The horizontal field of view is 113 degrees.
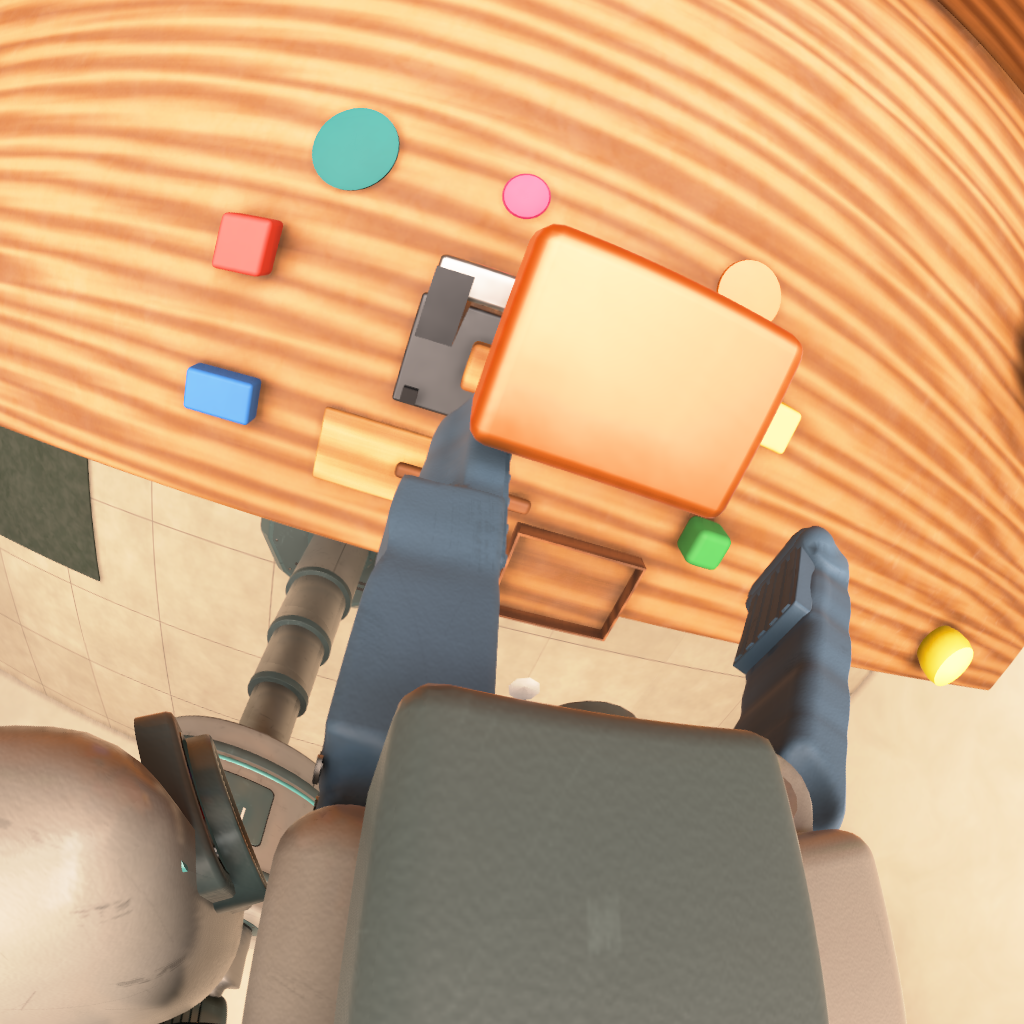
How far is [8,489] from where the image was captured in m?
1.426

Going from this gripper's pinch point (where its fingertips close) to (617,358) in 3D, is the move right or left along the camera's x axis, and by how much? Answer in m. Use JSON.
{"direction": "right", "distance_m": 0.023}

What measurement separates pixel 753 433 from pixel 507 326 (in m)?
0.053

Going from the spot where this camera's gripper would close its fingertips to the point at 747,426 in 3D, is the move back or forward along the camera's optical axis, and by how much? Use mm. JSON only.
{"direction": "back", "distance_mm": 54}

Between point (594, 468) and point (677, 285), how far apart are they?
0.038 meters

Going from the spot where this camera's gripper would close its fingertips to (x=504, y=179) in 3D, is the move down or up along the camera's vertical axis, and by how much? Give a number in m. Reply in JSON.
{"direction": "up", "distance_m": 0.304}

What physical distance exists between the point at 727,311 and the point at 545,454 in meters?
0.044

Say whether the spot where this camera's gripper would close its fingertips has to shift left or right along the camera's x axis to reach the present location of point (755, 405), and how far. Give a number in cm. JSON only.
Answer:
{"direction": "right", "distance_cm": 5.2}

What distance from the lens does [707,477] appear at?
100 millimetres

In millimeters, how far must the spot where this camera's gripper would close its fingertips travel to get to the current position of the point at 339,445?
451

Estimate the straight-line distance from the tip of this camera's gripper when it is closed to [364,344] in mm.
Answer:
422

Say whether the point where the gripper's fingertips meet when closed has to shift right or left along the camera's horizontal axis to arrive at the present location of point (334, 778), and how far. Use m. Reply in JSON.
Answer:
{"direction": "left", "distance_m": 0.018}

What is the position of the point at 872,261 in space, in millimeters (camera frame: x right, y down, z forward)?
(433, -301, 466)

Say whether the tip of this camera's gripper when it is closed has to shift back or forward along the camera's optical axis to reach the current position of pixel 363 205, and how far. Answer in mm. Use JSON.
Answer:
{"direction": "forward", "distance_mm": 292}

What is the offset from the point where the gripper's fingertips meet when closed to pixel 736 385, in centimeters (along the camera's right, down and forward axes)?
(4.7, -0.2, -5.8)

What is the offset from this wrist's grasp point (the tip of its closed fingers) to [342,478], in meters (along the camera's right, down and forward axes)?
(-0.192, -0.017, 0.426)

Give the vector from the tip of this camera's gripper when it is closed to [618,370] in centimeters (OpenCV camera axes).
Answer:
(2.3, -0.4, -6.0)

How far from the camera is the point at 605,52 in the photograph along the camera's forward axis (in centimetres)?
36.7

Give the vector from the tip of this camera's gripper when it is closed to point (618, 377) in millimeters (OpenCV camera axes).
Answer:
(23, -3, -59)

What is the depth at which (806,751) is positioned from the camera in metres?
0.076
